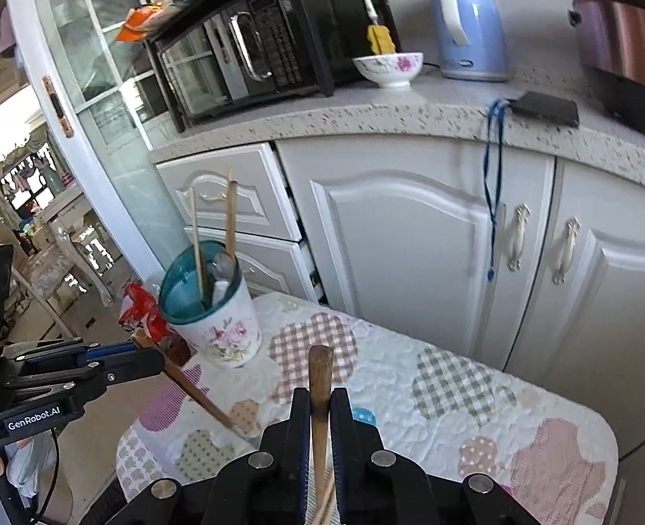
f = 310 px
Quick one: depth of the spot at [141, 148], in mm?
around 777 mm
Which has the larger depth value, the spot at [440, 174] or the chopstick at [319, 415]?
the spot at [440, 174]
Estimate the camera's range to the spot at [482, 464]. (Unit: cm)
around 23.4 cm
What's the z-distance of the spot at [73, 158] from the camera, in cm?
around 59.6 cm
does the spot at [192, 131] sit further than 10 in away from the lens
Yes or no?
yes
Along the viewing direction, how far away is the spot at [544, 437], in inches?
around 9.1 in
